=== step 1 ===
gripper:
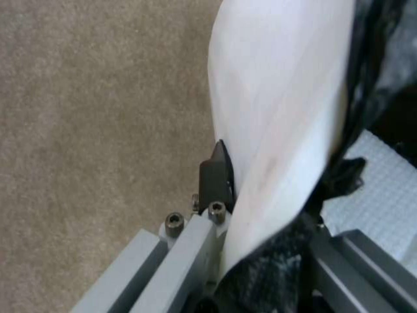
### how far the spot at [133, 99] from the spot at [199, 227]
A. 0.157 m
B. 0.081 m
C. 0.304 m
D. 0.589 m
C. 0.304 m

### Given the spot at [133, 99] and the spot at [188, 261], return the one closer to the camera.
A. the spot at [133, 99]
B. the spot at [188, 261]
B. the spot at [188, 261]

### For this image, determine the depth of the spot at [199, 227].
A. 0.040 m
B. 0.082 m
B. 0.082 m

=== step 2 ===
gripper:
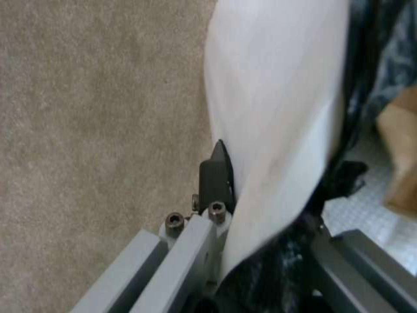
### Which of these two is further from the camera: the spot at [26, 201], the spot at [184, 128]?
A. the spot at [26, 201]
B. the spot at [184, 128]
B. the spot at [184, 128]

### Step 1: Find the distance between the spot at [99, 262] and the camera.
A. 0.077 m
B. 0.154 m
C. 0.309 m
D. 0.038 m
C. 0.309 m

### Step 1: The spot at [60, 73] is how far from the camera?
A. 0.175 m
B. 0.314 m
B. 0.314 m

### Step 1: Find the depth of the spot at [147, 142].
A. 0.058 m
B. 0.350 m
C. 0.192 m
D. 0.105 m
B. 0.350 m

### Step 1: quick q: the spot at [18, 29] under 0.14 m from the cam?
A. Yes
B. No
B. No

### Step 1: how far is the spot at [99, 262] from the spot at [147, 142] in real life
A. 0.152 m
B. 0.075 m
A. 0.152 m

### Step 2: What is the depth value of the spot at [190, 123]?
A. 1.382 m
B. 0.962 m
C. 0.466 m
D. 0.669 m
C. 0.466 m

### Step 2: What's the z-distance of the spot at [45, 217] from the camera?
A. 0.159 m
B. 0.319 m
B. 0.319 m

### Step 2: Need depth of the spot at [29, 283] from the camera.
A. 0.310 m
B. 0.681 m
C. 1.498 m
A. 0.310 m

